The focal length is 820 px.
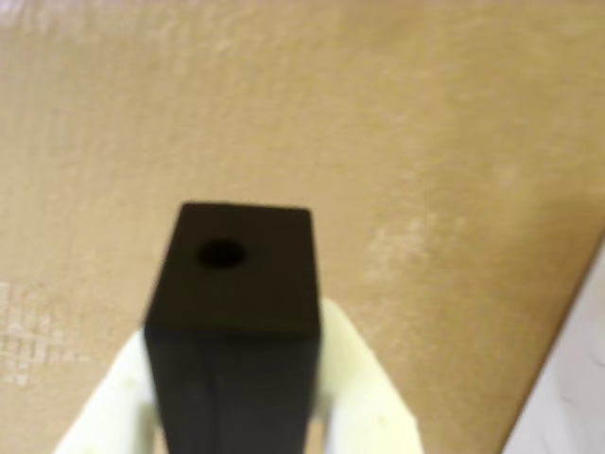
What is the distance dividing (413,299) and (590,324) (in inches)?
1.84

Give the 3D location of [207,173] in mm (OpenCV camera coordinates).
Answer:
(-23, -11, 197)

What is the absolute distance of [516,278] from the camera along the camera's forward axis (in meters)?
0.21

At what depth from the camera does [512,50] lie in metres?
0.19

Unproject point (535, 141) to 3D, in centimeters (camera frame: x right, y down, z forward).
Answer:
(5.7, -1.9, 19.9)

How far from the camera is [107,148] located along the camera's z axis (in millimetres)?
194

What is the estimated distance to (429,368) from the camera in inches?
8.55

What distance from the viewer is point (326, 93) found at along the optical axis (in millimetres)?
189

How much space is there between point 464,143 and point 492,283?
40 mm

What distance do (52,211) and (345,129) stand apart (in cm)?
7.4

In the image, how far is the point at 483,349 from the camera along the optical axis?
218 mm

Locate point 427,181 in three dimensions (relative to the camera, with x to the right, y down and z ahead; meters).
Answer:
(0.030, -0.009, 0.199)

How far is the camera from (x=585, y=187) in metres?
0.21

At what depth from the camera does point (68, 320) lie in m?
0.20

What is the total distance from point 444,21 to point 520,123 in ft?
0.10

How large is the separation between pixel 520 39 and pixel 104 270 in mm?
114

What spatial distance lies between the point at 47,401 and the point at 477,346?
0.11 meters

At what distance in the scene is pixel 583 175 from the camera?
20.5cm
